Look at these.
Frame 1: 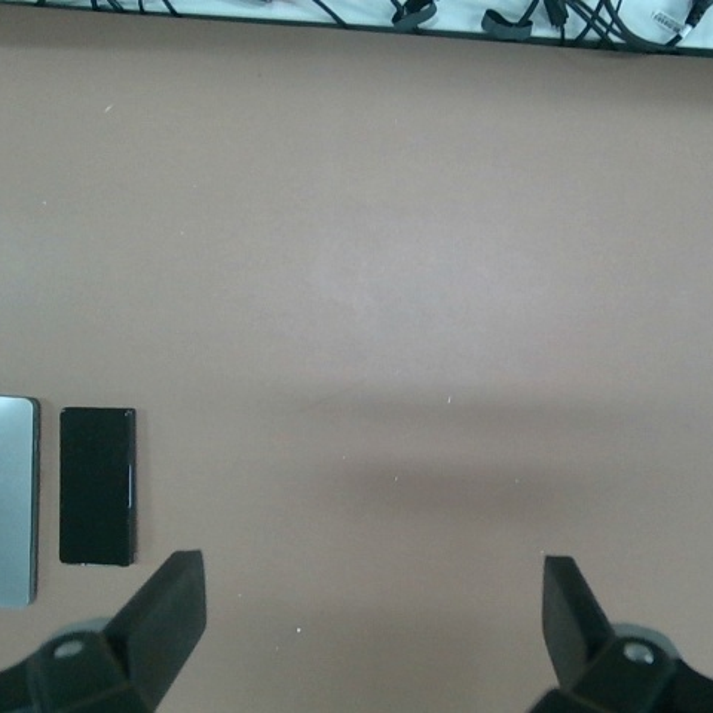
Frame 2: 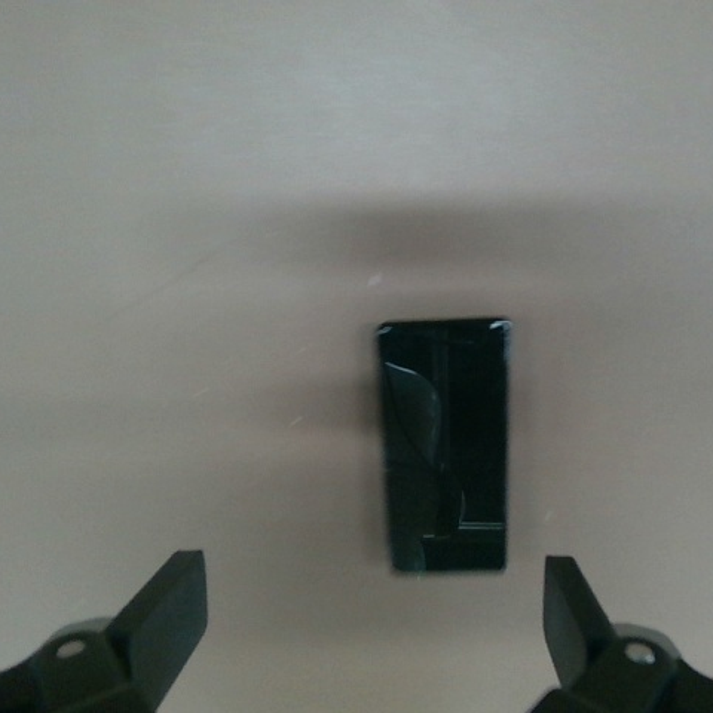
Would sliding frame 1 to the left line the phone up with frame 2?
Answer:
No.
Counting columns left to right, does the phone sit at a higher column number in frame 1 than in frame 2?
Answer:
No.
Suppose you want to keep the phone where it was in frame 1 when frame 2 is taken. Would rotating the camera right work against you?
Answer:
No.
